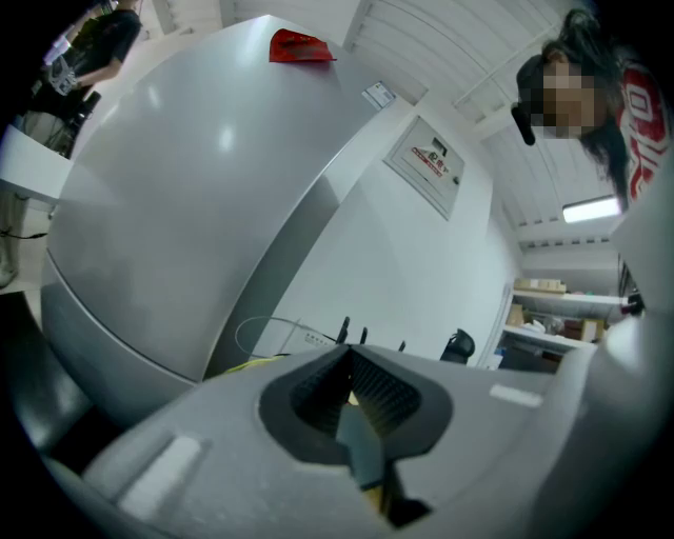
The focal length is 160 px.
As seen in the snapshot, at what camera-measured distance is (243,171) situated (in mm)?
186

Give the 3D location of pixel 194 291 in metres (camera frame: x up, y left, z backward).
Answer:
(-0.035, 0.208, -0.176)

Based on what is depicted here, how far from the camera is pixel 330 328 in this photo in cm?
53.3

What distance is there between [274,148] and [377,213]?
1.465ft

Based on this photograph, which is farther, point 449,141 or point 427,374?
point 449,141

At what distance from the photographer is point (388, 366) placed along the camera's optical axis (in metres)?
0.07

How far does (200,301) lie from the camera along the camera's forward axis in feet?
0.59

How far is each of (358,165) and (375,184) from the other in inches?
9.75

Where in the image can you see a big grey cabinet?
(190, 210)

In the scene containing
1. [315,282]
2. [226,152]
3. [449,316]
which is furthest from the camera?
[449,316]

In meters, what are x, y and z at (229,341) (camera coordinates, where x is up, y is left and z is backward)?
(-0.318, 0.476, -0.553)

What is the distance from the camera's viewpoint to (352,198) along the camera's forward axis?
1.809 feet

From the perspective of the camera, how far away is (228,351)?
549mm

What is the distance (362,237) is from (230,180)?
44.6 centimetres

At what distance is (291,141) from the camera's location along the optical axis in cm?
20.7

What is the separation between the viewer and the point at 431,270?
2.124 ft

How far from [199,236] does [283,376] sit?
221 mm

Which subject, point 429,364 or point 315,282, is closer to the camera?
point 429,364
